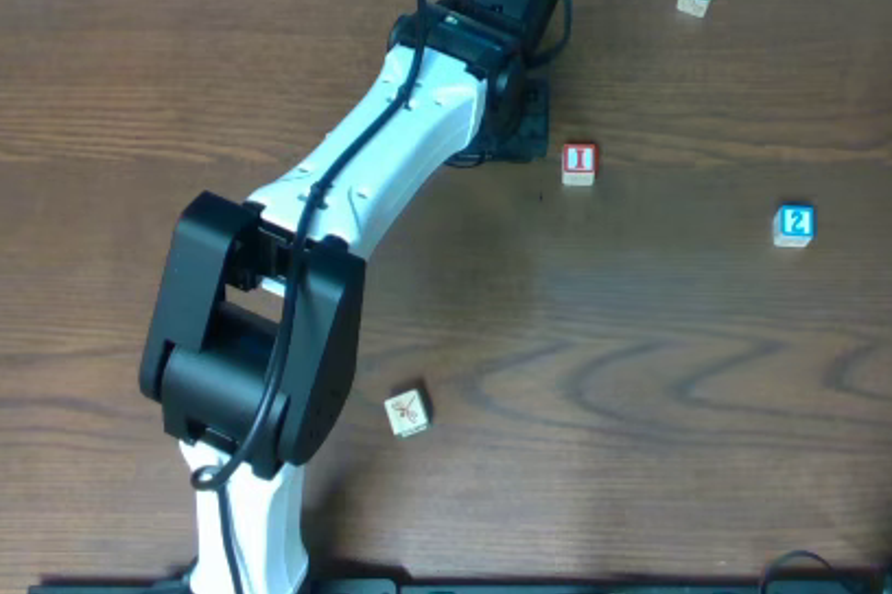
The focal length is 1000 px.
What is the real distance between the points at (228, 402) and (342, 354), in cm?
6.0
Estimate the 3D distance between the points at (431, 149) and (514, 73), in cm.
9.3
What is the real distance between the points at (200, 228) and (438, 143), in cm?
16.1
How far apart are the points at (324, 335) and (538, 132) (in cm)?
37.3
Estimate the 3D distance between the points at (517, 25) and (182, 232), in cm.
29.9
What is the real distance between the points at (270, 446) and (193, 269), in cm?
9.7
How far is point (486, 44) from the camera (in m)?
0.633
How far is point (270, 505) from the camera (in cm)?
58.1
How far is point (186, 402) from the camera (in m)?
0.508
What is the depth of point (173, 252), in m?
0.485
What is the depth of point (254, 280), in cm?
52.8
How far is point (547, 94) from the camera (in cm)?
81.7
